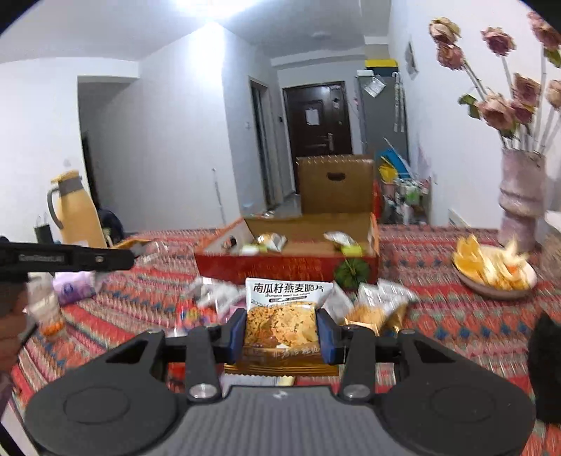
| the yellow thermos at column 75, row 210 depth value | 555 mm. |
| point-to-point distance the yellow thermos at column 75, row 210–the point at column 352, row 191 | 1115 mm. |
| the purple bag at column 72, row 288 vs the point at column 464, row 299 nearer camera | The point at column 464, row 299. |
| the point at column 236, row 52 distance from lens | 2560 mm. |
| the point at column 352, row 191 or the point at column 191, row 175 farther away | The point at column 191, row 175. |
| spatial distance the purple bag at column 72, row 288 to the point at column 464, row 299 | 760 mm. |
| more remote of the point at column 202, row 360 and the point at column 353, row 173 | The point at column 353, row 173. |
| the point at column 145, row 63 to the point at column 202, row 360 straight line | 3917 mm. |
